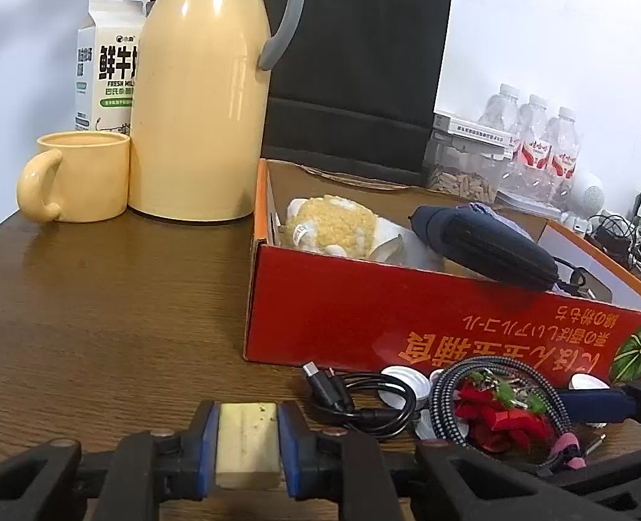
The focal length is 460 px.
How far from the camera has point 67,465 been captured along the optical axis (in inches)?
2.87

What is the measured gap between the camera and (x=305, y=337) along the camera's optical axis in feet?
0.799

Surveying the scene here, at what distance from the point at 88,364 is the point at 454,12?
0.705 meters

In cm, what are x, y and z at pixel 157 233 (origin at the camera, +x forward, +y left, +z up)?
(40.2, 14.8, 2.6)

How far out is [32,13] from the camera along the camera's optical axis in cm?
53.6

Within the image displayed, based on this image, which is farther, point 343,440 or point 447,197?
point 447,197

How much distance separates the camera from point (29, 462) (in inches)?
2.80

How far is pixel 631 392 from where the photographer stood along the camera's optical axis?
7.91 inches

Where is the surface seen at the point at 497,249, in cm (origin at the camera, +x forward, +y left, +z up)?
(22.2, -9.0, 0.7)

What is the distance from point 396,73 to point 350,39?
7.2 cm

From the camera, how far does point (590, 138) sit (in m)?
0.742

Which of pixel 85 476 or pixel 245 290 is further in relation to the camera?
pixel 245 290

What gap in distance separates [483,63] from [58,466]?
0.772 metres

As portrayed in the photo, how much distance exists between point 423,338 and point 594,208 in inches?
26.07

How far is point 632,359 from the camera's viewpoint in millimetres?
282

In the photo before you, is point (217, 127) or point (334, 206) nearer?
point (334, 206)

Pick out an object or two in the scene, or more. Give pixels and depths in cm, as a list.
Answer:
- yellow plush [333, 227]: 30.3 cm
- yellow thermos [207, 92]: 39.7 cm
- pale yellow block [248, 443]: 12.0 cm

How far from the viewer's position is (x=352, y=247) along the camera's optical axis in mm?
306
